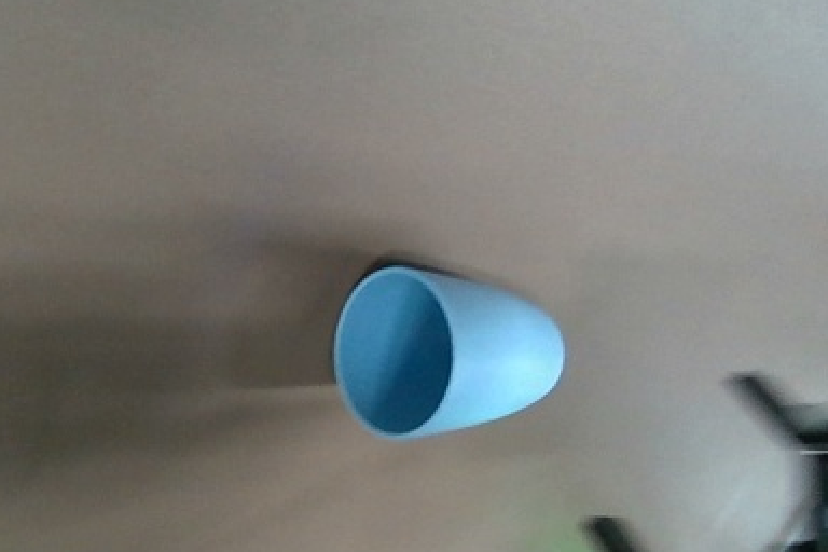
Ignore everything else; how wide is the small light-blue tapered plastic cup @ <404, 352>?
Options: 13.6cm | 7.3cm | 25.3cm | 3.9cm
7.3cm

